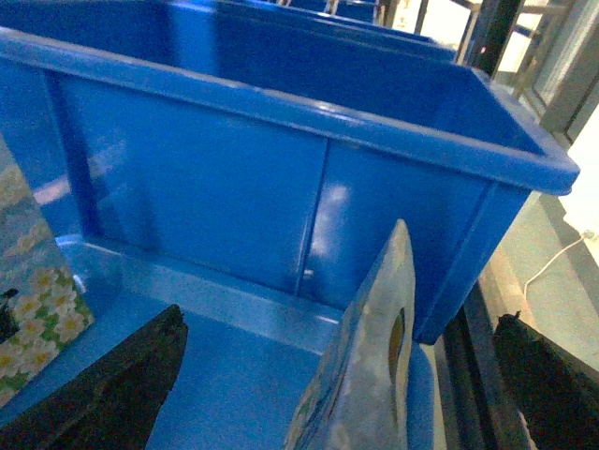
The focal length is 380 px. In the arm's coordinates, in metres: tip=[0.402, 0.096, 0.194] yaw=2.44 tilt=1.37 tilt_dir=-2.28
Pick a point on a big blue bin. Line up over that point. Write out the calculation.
Big blue bin: pixel (229, 161)
Spot straight below the gripper: (336, 336)
Gap right in the picture ~ -0.060 m
Gap up in the picture ~ 0.150 m
Picture right, in the arm's axes = (cos(yaw), sin(yaw)) = (cos(2.44), sin(2.44)) = (-0.764, 0.645)
Picture up, in the arm's axes = (-sin(yaw), cos(yaw)) = (-0.645, -0.764)
Move = gap right * picture right + gap up * picture up = -0.060 * (-0.764, 0.645) + 0.150 * (-0.645, -0.764) = (-0.051, -0.153) m
Goal = tip + move = (0.402, 0.096) + (-0.051, -0.153) = (0.351, -0.057) m
Distance to move = sqrt((-0.051)**2 + (-0.153)**2) = 0.161 m
Already lined up (within 0.02 m)? 0.161 >= 0.02, so no
